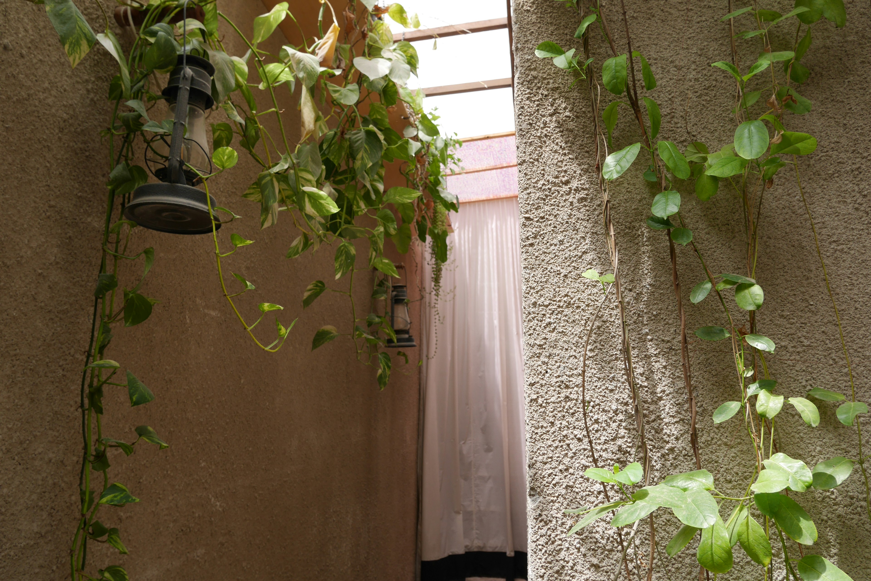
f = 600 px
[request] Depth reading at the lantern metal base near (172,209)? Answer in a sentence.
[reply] I'd estimate 35.7 in.
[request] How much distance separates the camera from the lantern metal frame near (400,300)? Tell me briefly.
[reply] Approximately 87.8 in.
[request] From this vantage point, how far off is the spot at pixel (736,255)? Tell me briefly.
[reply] Looks like 32.4 in.
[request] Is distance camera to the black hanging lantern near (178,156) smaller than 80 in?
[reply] Yes
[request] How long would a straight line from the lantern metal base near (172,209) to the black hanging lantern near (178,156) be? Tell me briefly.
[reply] Somewhere around 3.2 in.
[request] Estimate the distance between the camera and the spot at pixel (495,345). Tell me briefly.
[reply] Maybe 114.1 in.
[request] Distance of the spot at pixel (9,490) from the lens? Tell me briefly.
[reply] Roughly 35.4 in from the viewpoint.
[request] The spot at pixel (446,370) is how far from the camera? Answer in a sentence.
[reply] It's roughly 114.4 in from the lens.
